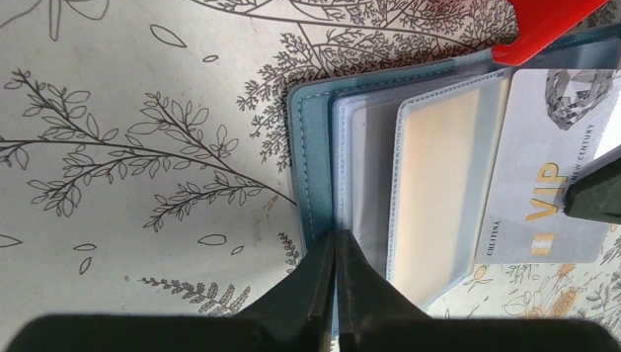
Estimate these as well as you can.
How much distance lies between point [15, 298] and point [177, 55], point to point (metres)? Format: JSON
=> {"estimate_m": 0.073}
Where along the depth axis is point [562, 292], counting from the camera (metres)? Format: JSON
=> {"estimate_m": 0.267}
Looking at this photo, is point [188, 131] or point [605, 108] farther from where the picture was taken? Format: JSON
=> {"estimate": "point [605, 108]"}
how far away is point [80, 99] from the camera in this shot
[metres] Format: JSON
=> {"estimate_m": 0.101}
please estimate depth for point [15, 298]
[metres] Format: JSON
=> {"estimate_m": 0.111}
What depth would a depth sensor at the camera report for point [133, 239] (metres)? Format: JSON
=> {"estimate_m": 0.120}
What's the distance to point [177, 55] from the camera position (metres)? Format: JSON
=> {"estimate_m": 0.107}
